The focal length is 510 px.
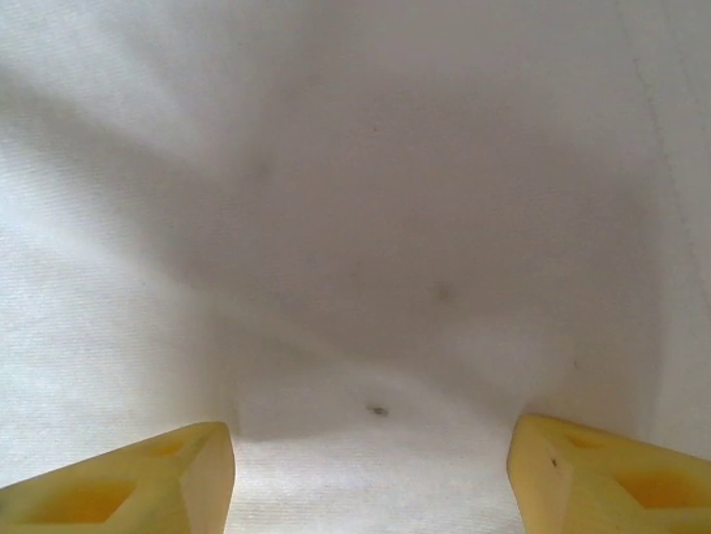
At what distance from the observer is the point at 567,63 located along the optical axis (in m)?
0.08

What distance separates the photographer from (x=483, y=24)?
0.256 ft

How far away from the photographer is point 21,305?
0.10 m

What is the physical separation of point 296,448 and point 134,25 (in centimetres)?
8.3

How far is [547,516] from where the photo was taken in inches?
3.19

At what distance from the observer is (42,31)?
0.09 meters

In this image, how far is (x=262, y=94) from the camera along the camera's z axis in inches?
3.41

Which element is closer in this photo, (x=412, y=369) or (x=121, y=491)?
(x=121, y=491)

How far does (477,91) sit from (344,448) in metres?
0.07

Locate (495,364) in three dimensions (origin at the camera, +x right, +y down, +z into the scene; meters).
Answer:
(0.025, 0.017, 0.090)

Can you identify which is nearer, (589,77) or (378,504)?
(589,77)

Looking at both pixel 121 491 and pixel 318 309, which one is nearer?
pixel 121 491

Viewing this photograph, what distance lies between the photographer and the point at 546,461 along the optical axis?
81mm

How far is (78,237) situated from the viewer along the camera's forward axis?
9.9 cm

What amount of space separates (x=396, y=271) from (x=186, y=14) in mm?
57

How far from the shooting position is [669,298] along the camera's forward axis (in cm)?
8.2

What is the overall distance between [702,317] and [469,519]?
56mm

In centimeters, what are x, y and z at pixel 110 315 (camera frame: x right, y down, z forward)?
(-4.9, 1.0, 10.2)

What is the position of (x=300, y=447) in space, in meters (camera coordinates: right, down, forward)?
(-0.011, 0.035, 0.101)

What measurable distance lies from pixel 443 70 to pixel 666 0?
3.4cm
